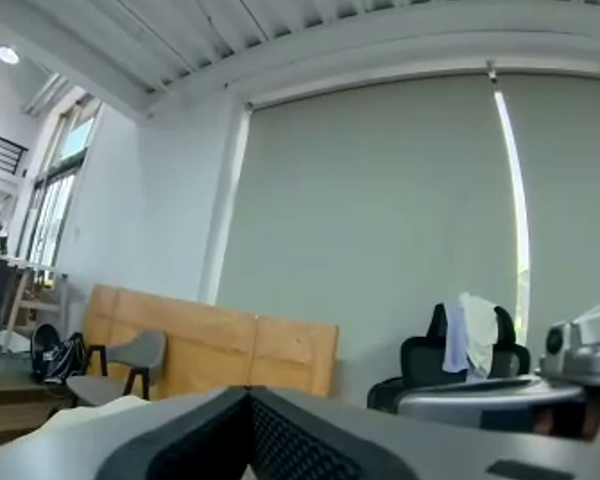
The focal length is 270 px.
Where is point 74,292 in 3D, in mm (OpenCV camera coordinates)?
(-2201, 528, 2061)

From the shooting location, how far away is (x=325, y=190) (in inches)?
65.25

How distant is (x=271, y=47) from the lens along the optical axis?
1.753 meters

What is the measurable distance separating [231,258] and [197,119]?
48.31 inches

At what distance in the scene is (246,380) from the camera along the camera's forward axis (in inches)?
49.64

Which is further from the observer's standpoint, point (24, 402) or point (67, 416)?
point (24, 402)

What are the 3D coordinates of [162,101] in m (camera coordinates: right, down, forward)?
(-1.236, -1.325, 2.150)

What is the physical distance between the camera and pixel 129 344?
144.6cm

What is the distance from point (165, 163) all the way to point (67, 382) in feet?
5.767

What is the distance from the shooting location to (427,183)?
1.467m

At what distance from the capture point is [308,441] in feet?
0.227

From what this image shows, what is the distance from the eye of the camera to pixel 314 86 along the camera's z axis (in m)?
1.826

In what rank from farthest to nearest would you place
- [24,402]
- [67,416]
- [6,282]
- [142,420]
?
[6,282] > [24,402] > [67,416] > [142,420]

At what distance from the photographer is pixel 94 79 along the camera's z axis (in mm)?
1703

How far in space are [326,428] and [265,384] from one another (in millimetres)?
1331

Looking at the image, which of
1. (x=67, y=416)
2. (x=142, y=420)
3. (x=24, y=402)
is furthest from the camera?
(x=24, y=402)

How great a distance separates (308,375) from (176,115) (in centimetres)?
232.3

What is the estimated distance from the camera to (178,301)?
1.529 metres

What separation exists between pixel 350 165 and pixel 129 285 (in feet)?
5.899

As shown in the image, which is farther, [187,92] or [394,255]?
[187,92]

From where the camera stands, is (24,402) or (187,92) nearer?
(24,402)

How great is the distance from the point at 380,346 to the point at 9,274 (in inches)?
117.83

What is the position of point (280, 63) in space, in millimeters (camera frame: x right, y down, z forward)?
(-101, -1287, 1785)
